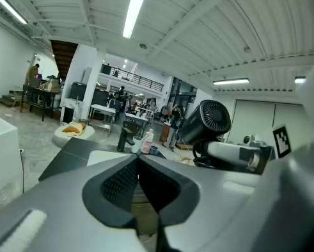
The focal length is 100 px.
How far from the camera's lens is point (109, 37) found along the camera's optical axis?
181.6cm

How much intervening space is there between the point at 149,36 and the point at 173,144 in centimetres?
317.2

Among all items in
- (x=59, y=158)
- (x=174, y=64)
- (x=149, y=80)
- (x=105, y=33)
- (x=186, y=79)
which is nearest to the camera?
(x=59, y=158)

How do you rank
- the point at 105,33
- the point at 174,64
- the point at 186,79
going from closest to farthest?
the point at 105,33
the point at 174,64
the point at 186,79

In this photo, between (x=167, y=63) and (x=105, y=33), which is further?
(x=167, y=63)

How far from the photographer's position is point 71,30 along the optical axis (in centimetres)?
122.9

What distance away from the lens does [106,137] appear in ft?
8.106

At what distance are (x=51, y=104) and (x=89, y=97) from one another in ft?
4.515

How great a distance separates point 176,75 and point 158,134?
7.964 feet

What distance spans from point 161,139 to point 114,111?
6.839 ft

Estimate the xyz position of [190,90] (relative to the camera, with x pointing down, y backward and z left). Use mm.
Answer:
(-1960, -5286, -2004)

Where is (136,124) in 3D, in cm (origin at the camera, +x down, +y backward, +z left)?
(-2.7, -251.2, 53.6)

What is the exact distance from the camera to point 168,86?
17.721ft

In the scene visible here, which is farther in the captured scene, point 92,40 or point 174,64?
point 174,64

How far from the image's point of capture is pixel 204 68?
275.6 centimetres

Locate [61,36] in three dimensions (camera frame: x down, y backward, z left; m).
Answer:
(-2.811, -1.303, 2.988)

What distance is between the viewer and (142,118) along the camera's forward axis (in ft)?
9.671

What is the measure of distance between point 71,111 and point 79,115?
0.251 m

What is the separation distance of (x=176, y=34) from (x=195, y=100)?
4215mm

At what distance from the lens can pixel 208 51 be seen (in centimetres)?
187.8

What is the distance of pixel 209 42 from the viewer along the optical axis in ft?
5.123

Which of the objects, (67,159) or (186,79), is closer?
(67,159)

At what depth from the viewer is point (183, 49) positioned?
2.062 metres
